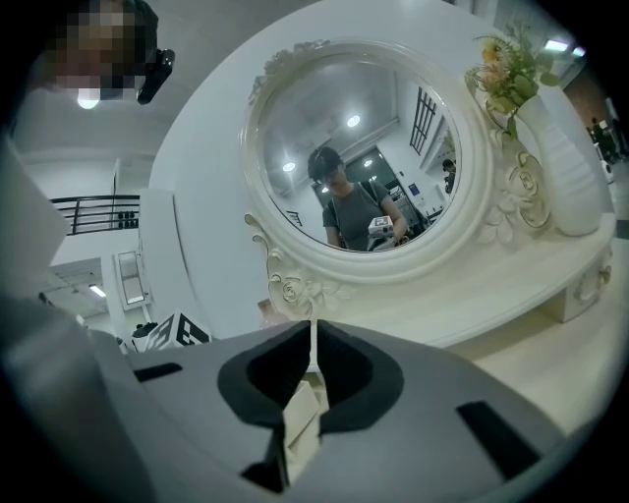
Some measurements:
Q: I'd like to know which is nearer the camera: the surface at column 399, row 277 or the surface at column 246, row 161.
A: surface at column 399, row 277
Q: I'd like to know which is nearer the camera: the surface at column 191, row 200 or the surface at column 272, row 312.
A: surface at column 272, row 312
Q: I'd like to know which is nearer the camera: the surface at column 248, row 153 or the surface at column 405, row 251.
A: surface at column 405, row 251
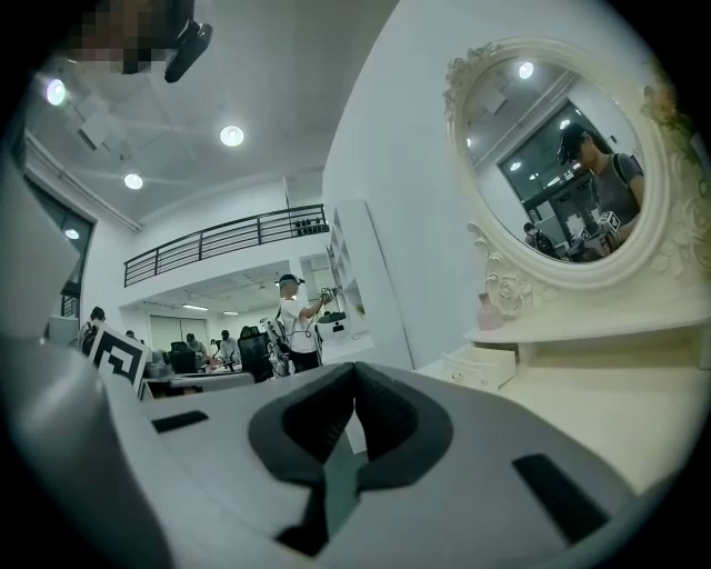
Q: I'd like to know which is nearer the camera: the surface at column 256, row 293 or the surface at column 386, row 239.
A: surface at column 386, row 239
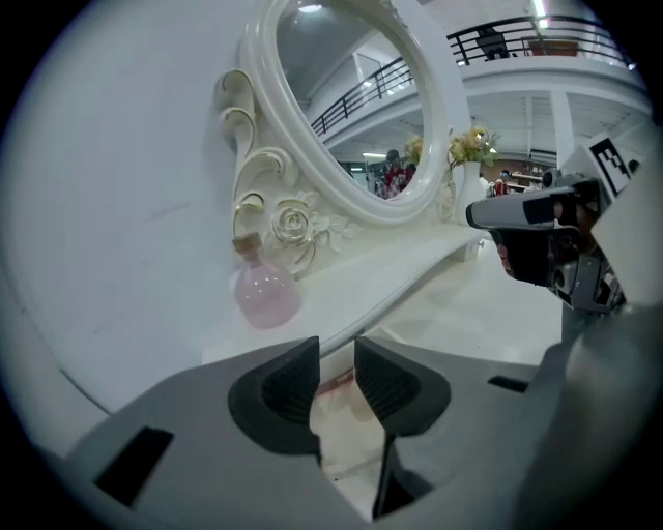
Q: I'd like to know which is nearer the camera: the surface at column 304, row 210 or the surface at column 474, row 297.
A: surface at column 304, row 210
